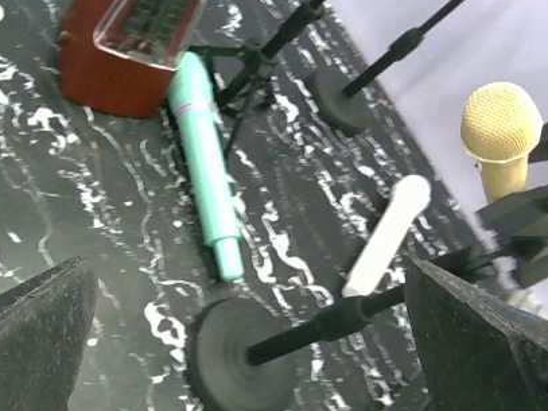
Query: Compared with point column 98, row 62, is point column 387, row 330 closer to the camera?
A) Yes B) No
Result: B
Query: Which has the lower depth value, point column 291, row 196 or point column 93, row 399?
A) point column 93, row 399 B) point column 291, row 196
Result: A
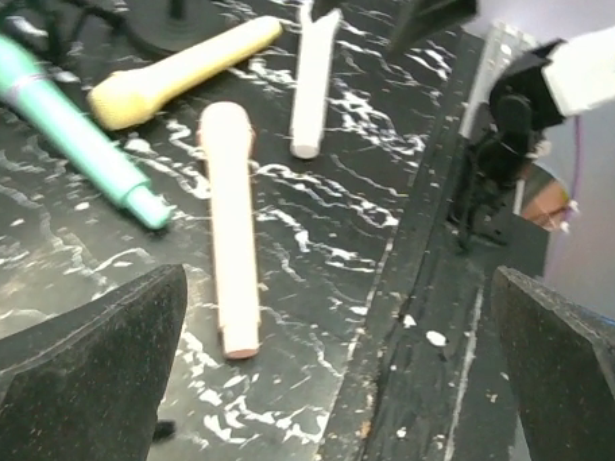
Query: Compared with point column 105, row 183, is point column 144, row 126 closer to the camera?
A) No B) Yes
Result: A
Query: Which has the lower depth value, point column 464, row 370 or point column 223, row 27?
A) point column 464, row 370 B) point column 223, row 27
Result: A
